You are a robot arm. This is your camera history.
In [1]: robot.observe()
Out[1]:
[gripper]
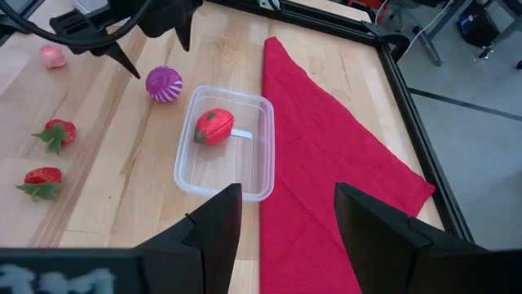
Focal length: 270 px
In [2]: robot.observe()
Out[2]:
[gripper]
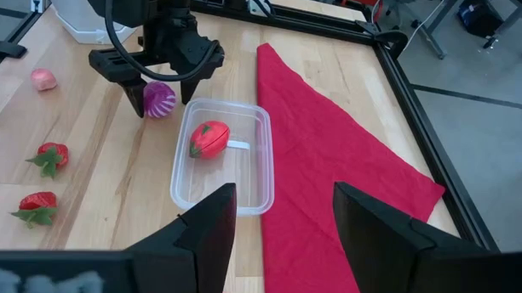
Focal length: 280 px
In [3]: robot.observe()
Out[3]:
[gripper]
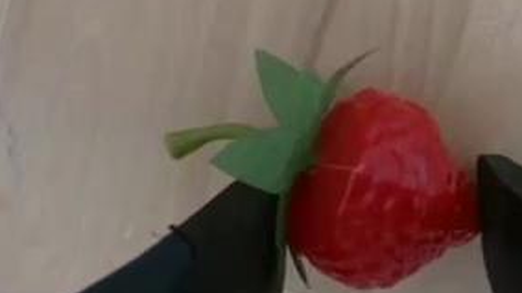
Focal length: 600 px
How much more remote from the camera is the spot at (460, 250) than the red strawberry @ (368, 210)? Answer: 0.9 in
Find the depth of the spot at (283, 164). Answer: 3.8 in
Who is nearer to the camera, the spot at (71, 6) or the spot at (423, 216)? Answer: The spot at (423, 216)
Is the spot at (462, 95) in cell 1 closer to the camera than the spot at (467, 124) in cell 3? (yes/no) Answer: No
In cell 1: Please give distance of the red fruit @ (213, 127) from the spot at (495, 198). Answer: 90.1 in
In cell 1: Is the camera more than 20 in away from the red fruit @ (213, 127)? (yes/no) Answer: No
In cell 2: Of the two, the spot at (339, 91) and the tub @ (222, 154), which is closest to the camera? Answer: The tub @ (222, 154)
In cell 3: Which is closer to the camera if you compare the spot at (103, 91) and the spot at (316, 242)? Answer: The spot at (316, 242)
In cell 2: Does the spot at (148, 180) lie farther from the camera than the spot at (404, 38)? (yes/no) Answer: No
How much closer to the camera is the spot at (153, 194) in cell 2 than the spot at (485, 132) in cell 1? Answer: 75.8 in
